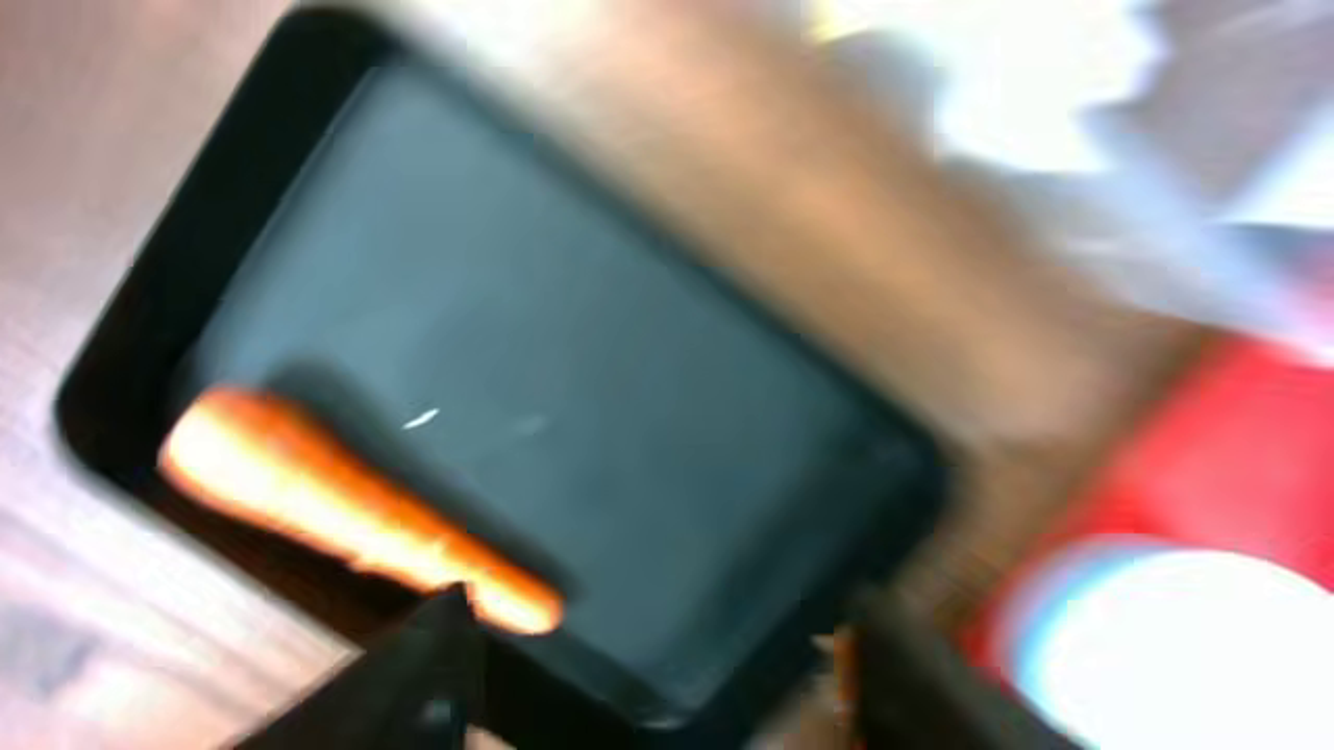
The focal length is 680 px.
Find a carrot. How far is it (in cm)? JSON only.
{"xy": [334, 501], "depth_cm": 23.6}
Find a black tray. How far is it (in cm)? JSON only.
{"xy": [624, 436], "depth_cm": 26.1}
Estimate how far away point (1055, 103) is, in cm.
24.0
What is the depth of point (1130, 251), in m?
0.252
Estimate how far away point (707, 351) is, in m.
0.255
